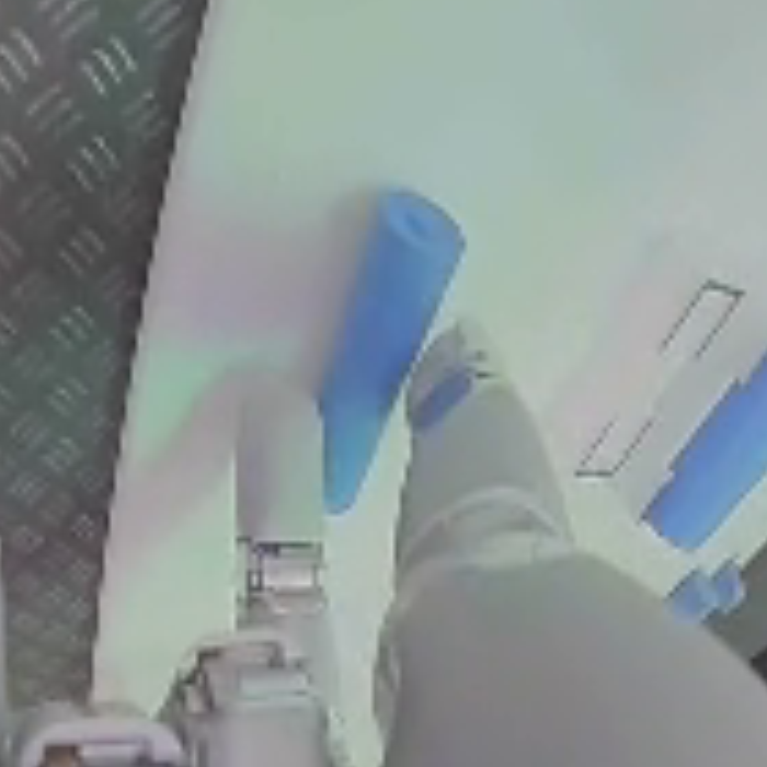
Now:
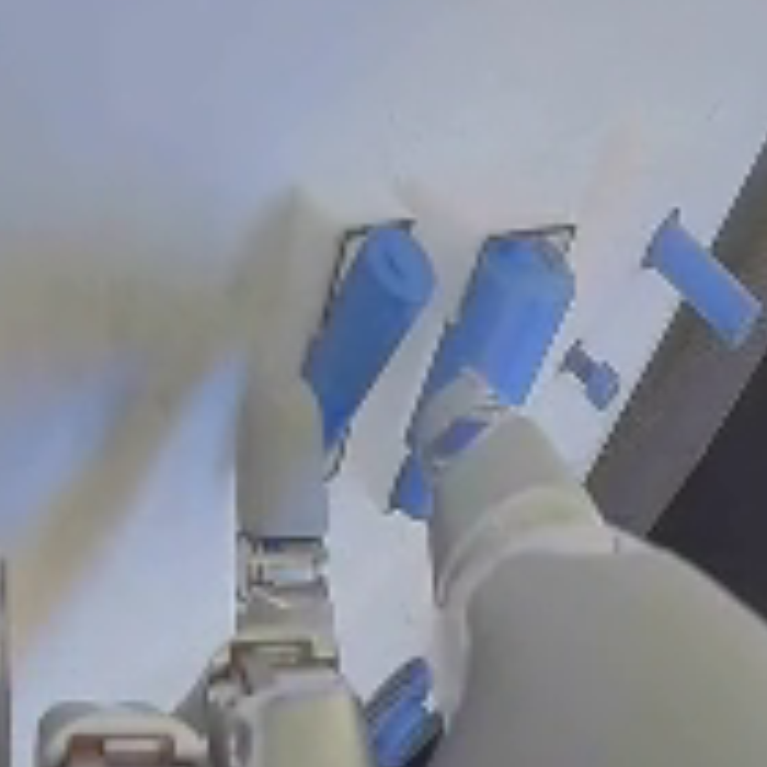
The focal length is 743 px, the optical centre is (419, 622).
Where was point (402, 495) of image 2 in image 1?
[650, 506]
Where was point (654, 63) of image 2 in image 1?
out of view
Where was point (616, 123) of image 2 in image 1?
out of view
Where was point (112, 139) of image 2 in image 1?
[578, 130]
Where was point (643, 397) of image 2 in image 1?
out of view
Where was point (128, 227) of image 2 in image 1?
[560, 200]
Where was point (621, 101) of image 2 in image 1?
out of view
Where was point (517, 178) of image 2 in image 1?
out of view
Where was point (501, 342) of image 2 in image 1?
out of view
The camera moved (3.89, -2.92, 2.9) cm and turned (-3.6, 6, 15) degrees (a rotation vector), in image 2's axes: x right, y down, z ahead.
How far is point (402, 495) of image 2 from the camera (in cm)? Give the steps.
In image 1: (650, 506)
Lens distortion: too large to triangulate
Estimated depth ≈ 18.6 cm
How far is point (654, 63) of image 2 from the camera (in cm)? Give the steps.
In image 1: out of view, so can't triangulate
Estimated depth ≈ 18.4 cm
